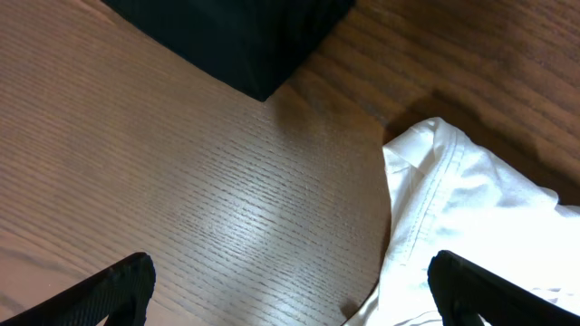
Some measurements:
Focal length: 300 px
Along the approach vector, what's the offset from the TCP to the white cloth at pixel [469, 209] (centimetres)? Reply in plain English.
Only counting the approach direction, the white cloth at pixel [469, 209] is forward of the fingertip plane by 6.8 centimetres.
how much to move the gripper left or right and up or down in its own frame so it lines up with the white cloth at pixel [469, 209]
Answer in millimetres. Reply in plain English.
The alignment correction needed for the white cloth at pixel [469, 209] in the end effector's frame is 102 millimetres right and 25 millimetres down.
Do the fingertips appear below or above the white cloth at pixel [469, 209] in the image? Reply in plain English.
The fingertips appear below the white cloth at pixel [469, 209] in the image.
